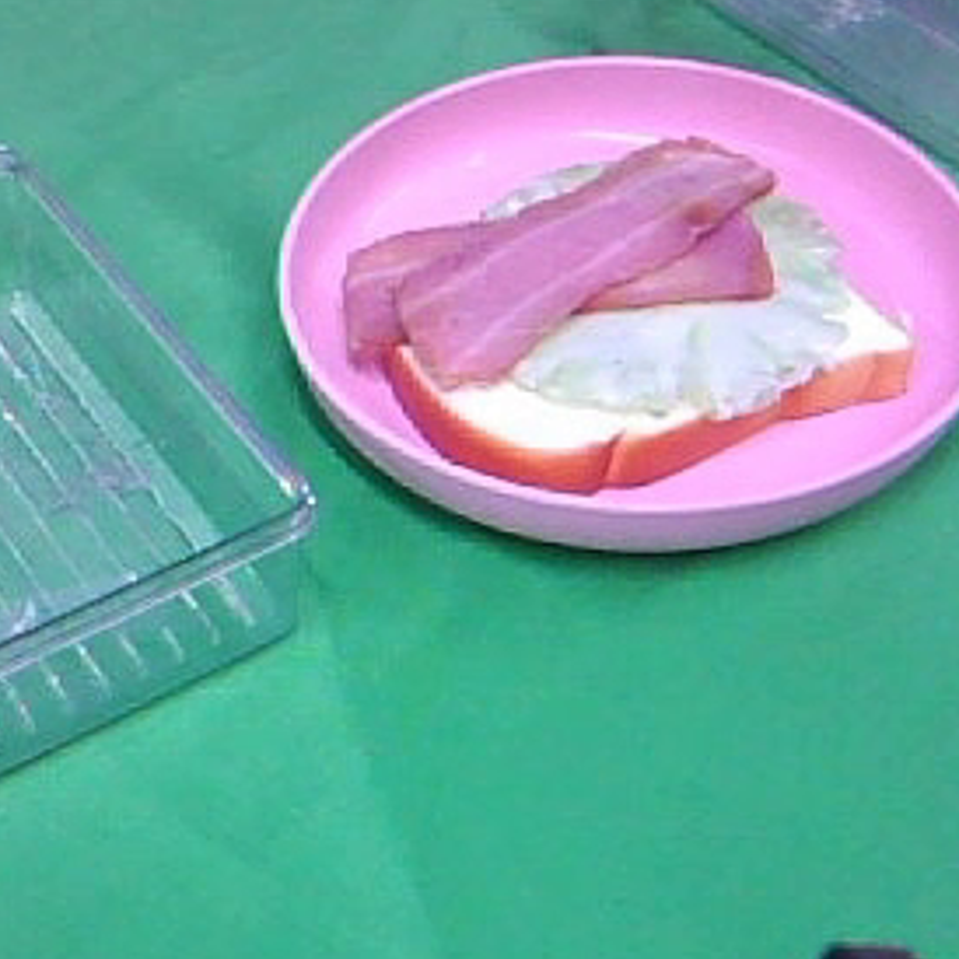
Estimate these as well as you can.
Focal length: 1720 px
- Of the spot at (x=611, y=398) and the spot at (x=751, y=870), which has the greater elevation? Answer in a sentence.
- The one that's higher is the spot at (x=611, y=398).
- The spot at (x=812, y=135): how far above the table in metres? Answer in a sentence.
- The spot at (x=812, y=135) is 0.025 meters above the table.
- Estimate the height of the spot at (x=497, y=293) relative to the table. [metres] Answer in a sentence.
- Relative to the table, the height of the spot at (x=497, y=293) is 0.032 meters.
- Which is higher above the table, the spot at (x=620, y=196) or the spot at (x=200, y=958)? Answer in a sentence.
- The one that's higher is the spot at (x=620, y=196).
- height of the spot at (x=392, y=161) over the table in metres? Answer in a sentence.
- Measured up from the table, the spot at (x=392, y=161) is at 0.024 meters.
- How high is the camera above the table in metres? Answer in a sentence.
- The lens's height over the table is 0.356 meters.
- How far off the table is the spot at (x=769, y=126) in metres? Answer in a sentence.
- Measured up from the table, the spot at (x=769, y=126) is at 0.024 meters.
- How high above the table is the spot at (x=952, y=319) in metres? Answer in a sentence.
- Relative to the table, the height of the spot at (x=952, y=319) is 0.019 meters.
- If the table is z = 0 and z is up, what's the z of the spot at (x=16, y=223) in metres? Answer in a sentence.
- Measured up from the table, the spot at (x=16, y=223) is at 0.028 meters.
